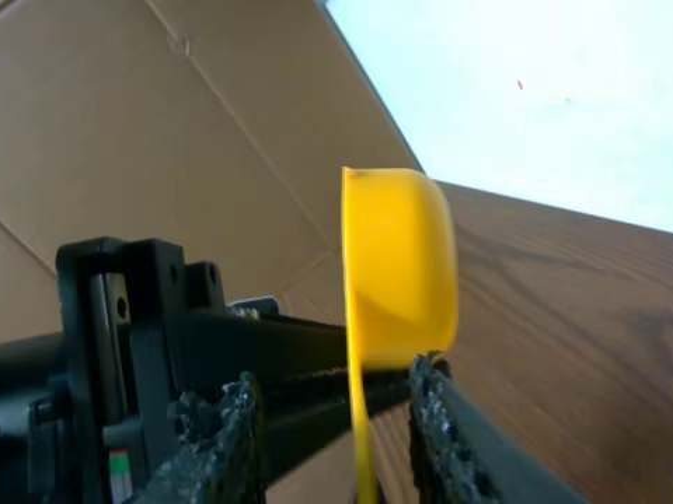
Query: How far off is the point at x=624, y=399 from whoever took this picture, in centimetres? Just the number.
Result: 33.5
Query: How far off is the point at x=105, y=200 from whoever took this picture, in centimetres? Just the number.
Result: 69.7
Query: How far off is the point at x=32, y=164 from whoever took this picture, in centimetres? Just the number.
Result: 65.2
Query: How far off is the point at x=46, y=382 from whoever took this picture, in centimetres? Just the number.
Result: 11.8
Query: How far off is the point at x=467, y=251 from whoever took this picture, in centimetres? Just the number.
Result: 59.5
